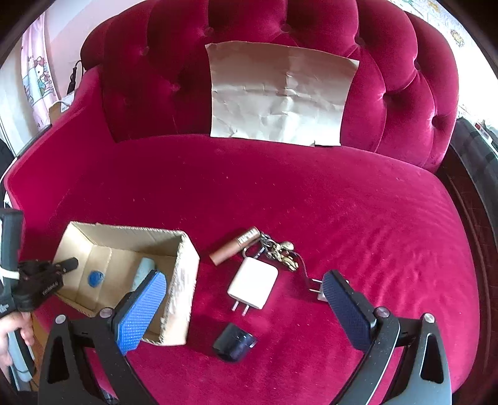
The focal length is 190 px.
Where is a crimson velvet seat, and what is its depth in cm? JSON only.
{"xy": [132, 155], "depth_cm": 42.1}
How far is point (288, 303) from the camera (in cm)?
20.9
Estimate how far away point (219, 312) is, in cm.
20.5
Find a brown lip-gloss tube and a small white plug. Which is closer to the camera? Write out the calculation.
Brown lip-gloss tube: pixel (236, 245), depth ≈ 24.4 cm
Small white plug: pixel (251, 286), depth ≈ 20.4 cm
Comparison: 20.4 < 24.4
Closer to the camera: small white plug
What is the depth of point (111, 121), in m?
0.46
